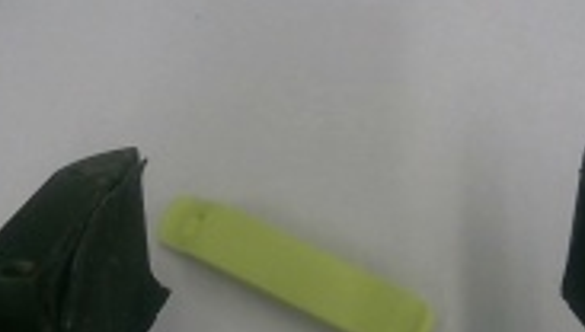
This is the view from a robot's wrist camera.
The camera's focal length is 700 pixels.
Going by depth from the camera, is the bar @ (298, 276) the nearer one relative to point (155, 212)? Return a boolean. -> True
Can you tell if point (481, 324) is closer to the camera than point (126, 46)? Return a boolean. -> True
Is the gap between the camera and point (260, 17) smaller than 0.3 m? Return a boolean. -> True
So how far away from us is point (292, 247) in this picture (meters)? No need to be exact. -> 0.15 m.
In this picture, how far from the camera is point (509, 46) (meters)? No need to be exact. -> 0.17 m.
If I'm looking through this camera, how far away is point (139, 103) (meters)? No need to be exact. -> 0.18 m.
